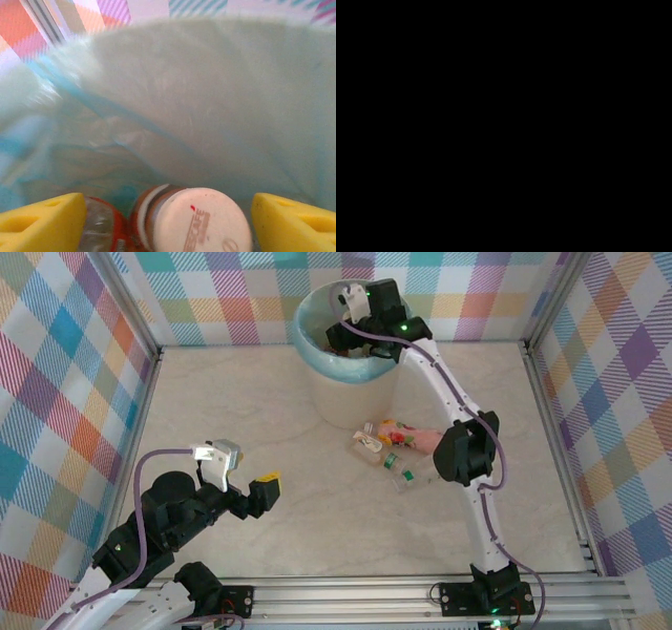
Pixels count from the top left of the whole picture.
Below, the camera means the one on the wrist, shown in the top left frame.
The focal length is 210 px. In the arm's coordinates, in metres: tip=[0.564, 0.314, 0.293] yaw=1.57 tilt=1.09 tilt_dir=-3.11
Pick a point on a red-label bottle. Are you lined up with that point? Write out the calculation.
Red-label bottle: at (102, 226)
Where the gripper would land if lowered vertically: (169, 204)
Offset right in the image ≈ -0.051 m
Offset up in the image ≈ 0.004 m
Image right, in the arm's axes = (cos(yaw), sin(yaw)) = (cos(1.57), sin(1.57)) = (0.001, 1.000)
Image up, in the arm's axes = (-sin(yaw), cos(yaw)) = (-1.000, 0.001)
Move = offset right × image right + offset up × image up = -0.051 × (0.001, 1.000) + 0.004 × (-1.000, 0.001) = (-0.004, -0.051) m
Target = tip + move = (0.564, 0.314) + (-0.004, -0.051) = (0.560, 0.263) m
Length of the move = √((-0.004)² + (-0.051)²) = 0.051 m
Lined up (within 0.02 m)? 0.051 ≥ 0.02, so no
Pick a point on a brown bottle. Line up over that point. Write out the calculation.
Brown bottle: at (194, 221)
Where the gripper would land if lowered vertically: (169, 204)
Offset right in the image ≈ 0.010 m
Offset up in the image ≈ -0.011 m
Image right, in the arm's axes = (cos(yaw), sin(yaw)) = (cos(1.57), sin(1.57)) = (0.001, 1.000)
Image up, in the arm's axes = (-sin(yaw), cos(yaw)) = (-1.000, 0.001)
Move = offset right × image right + offset up × image up = 0.010 × (0.001, 1.000) + (-0.011) × (-1.000, 0.001) = (0.011, 0.010) m
Target = tip + move = (0.564, 0.314) + (0.011, 0.010) = (0.575, 0.324) m
Length of the move = √(0.011² + 0.010²) = 0.015 m
Lined up to begin with (within 0.02 m)? 0.015 < 0.02, so yes
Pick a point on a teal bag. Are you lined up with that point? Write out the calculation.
Teal bag: at (210, 105)
Where the gripper would land if lowered vertically: (169, 204)
Offset right in the image ≈ 0.028 m
Offset up in the image ≈ 0.065 m
Image right, in the arm's axes = (cos(yaw), sin(yaw)) = (cos(1.57), sin(1.57)) = (0.001, 1.000)
Image up, in the arm's axes = (-sin(yaw), cos(yaw)) = (-1.000, 0.001)
Move = offset right × image right + offset up × image up = 0.028 × (0.001, 1.000) + 0.065 × (-1.000, 0.001) = (-0.065, 0.028) m
Target = tip + move = (0.564, 0.314) + (-0.065, 0.028) = (0.499, 0.342) m
Length of the move = √((-0.065)² + 0.028²) = 0.071 m
Lined up (within 0.02 m)? 0.071 ≥ 0.02, so no
